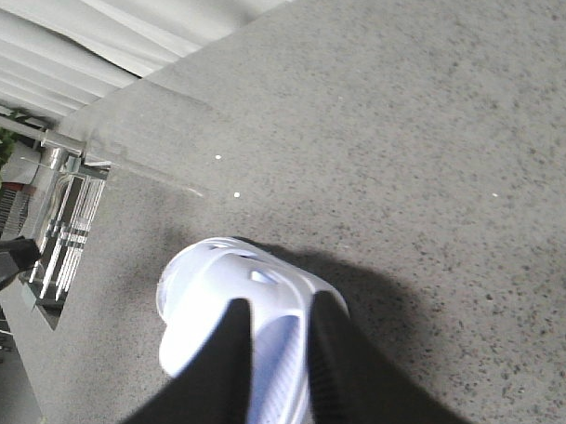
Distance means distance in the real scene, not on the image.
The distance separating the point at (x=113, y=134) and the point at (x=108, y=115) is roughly 118 mm.
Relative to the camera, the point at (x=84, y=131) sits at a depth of 1220 mm.
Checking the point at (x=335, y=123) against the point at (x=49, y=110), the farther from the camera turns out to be the point at (x=49, y=110).
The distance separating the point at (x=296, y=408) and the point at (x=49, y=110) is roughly 1524 mm.
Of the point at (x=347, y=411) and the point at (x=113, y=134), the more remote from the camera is the point at (x=113, y=134).
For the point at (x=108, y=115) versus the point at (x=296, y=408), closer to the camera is the point at (x=296, y=408).
